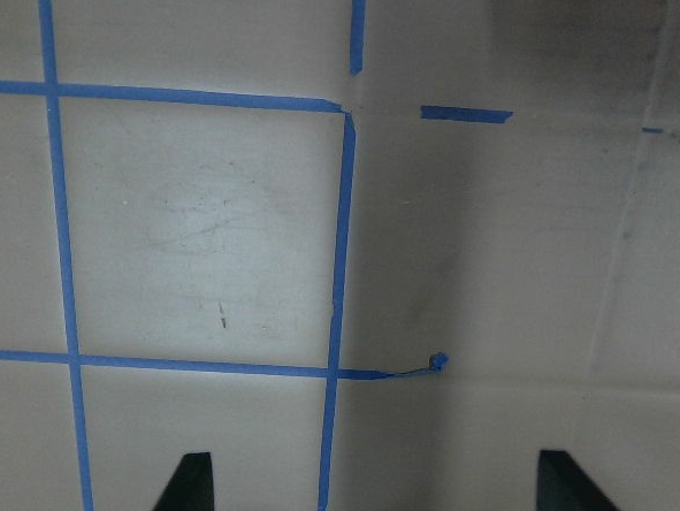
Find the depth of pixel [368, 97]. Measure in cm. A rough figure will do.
Around 43 centimetres.

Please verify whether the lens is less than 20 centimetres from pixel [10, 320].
No.

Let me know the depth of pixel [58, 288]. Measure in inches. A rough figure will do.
Around 19 inches.

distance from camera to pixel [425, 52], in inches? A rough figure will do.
Around 17 inches.

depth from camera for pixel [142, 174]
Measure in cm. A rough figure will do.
Around 45 centimetres.

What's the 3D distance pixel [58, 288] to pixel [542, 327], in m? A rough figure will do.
Around 0.45 metres.

